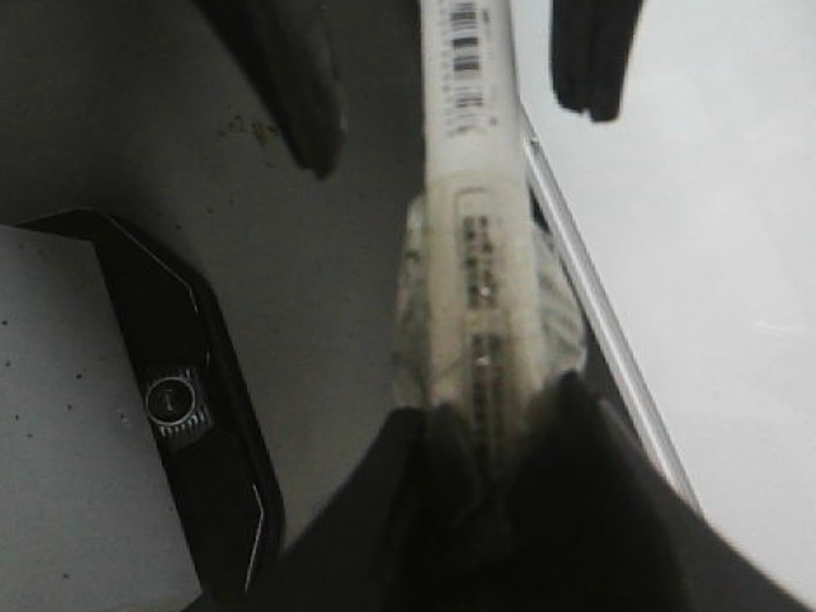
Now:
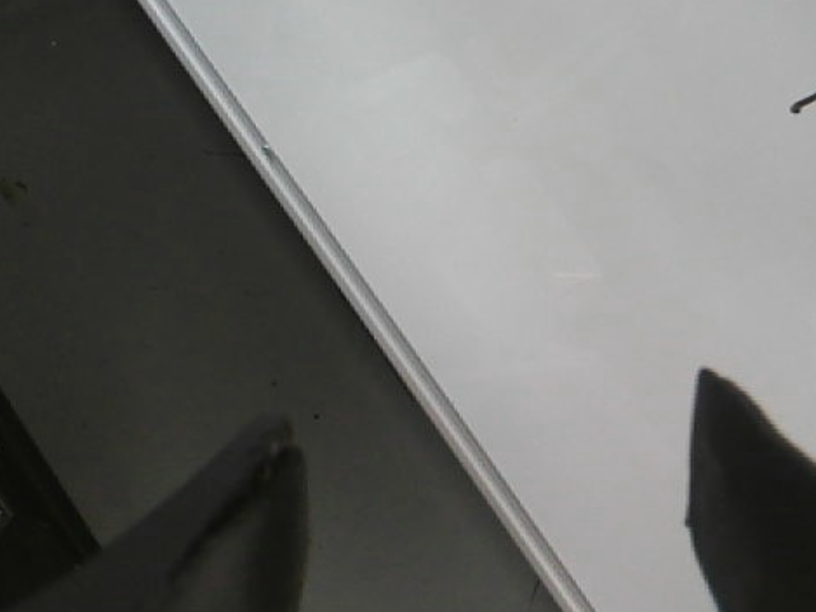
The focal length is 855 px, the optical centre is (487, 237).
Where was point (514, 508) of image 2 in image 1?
hidden
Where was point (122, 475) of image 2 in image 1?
[305, 412]
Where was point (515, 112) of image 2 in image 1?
[809, 154]
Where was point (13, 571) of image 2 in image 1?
[201, 474]
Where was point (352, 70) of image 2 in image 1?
[640, 83]
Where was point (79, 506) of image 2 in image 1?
[263, 431]
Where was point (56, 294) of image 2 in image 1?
[282, 234]
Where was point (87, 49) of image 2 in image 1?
[353, 16]
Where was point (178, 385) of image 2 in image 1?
[368, 342]
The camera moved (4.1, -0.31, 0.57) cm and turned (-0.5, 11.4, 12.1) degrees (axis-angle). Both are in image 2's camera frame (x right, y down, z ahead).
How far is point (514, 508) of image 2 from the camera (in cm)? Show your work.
In image 1: hidden, so can't triangulate
Estimated depth ~ 45.2 cm
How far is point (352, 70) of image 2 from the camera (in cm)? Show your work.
In image 1: (640, 83)
Lens distortion: small
Corrected for the turn = (640, 83) rotated by (0.5, -11.4, -12.1) degrees = (434, 67)
Shift in x = 434 - 352 = 82 px
Pixels from centre = 434 - 487 = -53 px
Depth = (focal length * move right - pixels from centre * move ahead) / shift = (855 * 4.1 - (-53) * 0.57) / 82 = (3505.5 - (-30.21)) / 82 = 3535.71 / 82 = 43.1 cm
